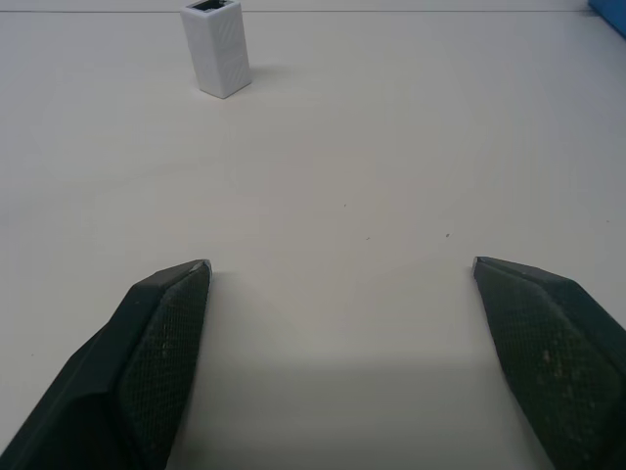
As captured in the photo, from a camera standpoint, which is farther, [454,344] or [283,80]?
[283,80]

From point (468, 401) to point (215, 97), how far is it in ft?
0.51

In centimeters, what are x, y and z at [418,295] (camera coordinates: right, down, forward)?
(2.7, 1.5, 10.1)

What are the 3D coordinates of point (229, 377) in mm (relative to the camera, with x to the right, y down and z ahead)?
(-19, 32, 86)

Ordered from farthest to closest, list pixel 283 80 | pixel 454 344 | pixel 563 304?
1. pixel 283 80
2. pixel 454 344
3. pixel 563 304

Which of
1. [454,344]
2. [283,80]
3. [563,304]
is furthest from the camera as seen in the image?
[283,80]

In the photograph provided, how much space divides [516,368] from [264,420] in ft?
0.17

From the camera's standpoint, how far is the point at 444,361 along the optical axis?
0.294 feet

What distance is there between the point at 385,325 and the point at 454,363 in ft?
0.06

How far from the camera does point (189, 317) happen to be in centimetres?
8.3

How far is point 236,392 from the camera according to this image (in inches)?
3.32

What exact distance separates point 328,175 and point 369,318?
56 mm

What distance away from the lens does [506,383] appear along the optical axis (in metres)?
0.09

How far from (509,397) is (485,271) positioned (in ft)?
0.09

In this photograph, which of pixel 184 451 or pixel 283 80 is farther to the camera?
pixel 283 80

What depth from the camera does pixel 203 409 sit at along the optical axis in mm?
81

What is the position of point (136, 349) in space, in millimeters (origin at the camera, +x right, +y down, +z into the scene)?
(-28, 18, 61)

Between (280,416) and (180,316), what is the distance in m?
0.03

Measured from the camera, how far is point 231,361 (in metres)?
0.09

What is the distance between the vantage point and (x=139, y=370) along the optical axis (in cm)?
6.1

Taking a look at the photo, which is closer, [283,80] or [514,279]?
[514,279]

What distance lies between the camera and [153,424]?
64mm

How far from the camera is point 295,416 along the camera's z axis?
0.273ft
